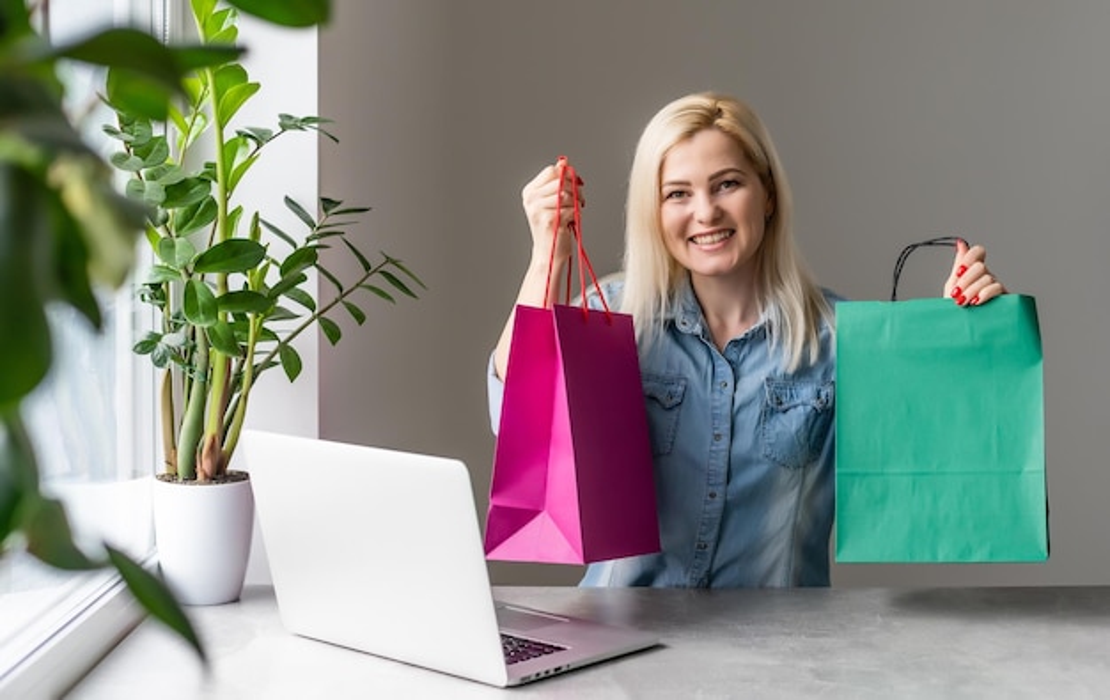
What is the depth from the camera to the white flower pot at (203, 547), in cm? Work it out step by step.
Opposite edges: (203, 483), (203, 605)
Actual size parallel to the image plane ≈ 14.9 cm
Size in the image = 605 - 483 = 122 px
Focal length ≈ 1330 px
Distance from the camera = focal length × actual size / size in the image = 1330 × 14.9 / 122 = 162.4 cm
